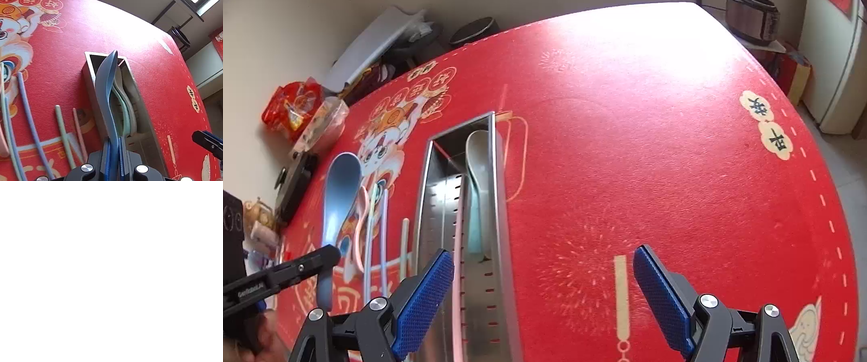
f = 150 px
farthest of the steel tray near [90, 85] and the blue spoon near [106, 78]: The steel tray
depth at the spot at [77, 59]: 29.5 cm
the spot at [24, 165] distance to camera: 15.1 cm
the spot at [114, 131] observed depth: 11.1 cm
